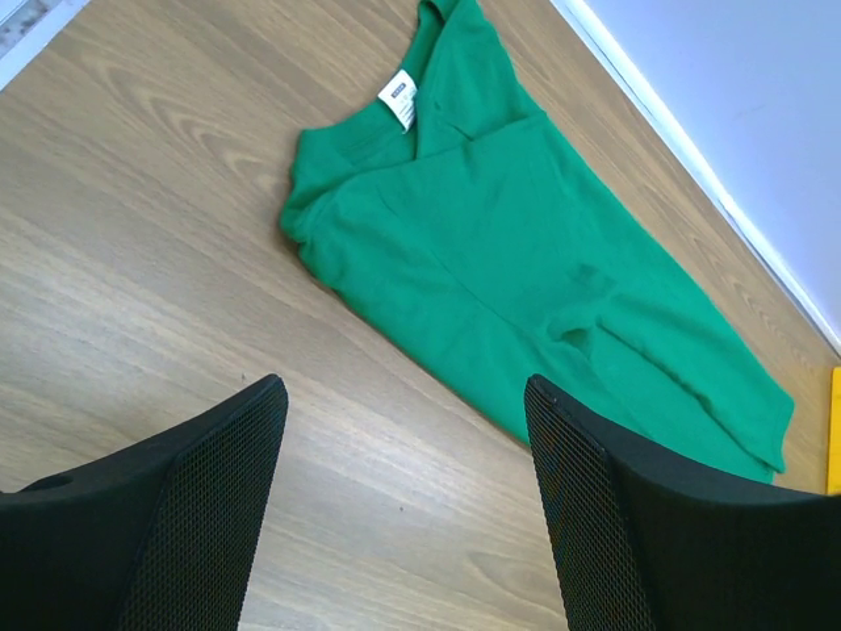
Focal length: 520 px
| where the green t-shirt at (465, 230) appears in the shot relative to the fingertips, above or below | above |
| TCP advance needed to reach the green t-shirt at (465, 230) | 0.199 m |
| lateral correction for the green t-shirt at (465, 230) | right |
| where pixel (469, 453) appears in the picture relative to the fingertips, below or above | below |
